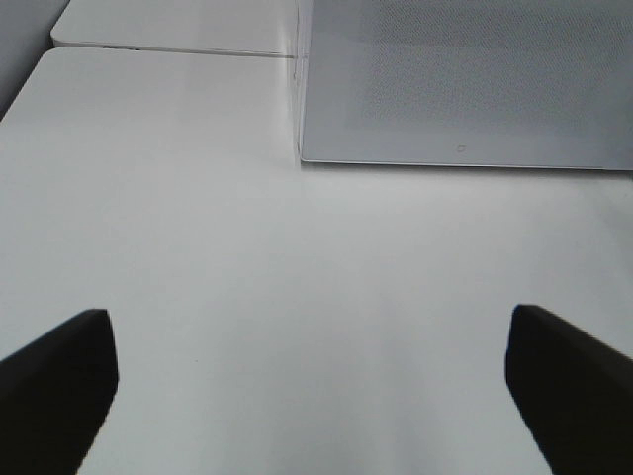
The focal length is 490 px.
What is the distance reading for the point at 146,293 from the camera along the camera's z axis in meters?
0.426

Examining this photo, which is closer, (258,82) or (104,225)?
(104,225)

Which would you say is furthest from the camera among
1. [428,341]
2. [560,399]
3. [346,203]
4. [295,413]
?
[346,203]

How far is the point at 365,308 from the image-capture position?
16.75 inches

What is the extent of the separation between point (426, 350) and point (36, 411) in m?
0.351

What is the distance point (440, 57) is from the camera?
1.459 feet

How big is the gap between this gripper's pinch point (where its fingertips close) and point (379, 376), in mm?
285

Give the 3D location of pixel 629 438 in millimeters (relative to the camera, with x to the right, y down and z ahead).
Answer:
(51, 36, 80)

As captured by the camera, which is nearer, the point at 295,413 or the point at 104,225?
the point at 295,413

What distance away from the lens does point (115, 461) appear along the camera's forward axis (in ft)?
1.099

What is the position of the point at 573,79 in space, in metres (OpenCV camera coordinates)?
(0.245, -0.129, 0.467)

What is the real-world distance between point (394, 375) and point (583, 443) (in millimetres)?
304

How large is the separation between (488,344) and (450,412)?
0.227 feet

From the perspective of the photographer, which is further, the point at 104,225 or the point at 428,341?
the point at 104,225

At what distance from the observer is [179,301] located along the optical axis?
1.384ft

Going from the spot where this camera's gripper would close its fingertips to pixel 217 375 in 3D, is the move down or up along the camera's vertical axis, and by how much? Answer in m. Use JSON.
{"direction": "down", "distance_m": 0.092}

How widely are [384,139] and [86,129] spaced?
1.125 ft

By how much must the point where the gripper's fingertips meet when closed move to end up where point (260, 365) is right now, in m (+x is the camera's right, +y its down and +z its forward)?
(-0.043, 0.087, 0.266)

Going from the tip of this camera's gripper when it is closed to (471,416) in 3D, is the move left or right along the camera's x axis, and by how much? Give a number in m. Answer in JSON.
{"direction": "right", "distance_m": 0.117}

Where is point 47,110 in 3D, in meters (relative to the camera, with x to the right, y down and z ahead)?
(-0.319, -0.126, 0.589)

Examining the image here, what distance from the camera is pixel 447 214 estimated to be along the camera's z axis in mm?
505

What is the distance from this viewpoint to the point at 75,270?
0.438 metres

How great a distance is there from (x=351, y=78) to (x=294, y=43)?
283mm

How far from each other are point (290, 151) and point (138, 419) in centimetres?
31.7

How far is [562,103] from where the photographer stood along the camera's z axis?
0.485m

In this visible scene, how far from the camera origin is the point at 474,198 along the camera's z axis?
522 millimetres

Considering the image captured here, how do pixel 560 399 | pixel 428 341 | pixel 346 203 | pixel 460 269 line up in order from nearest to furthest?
pixel 560 399, pixel 428 341, pixel 460 269, pixel 346 203
